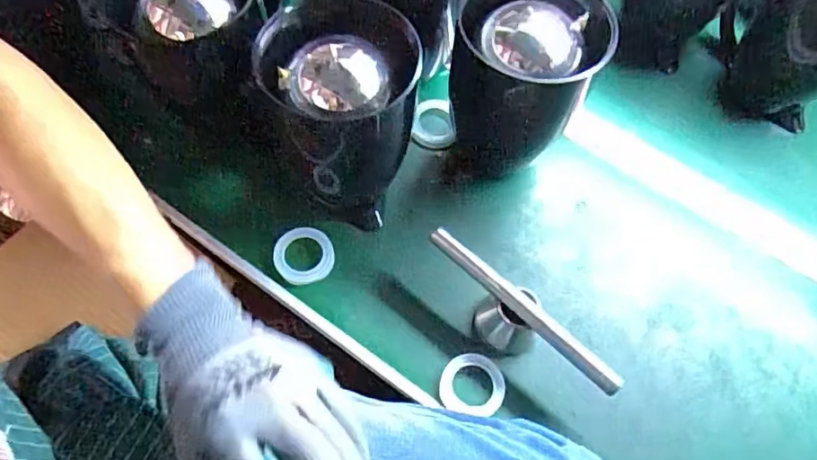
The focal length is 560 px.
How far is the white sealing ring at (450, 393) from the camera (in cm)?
51.5
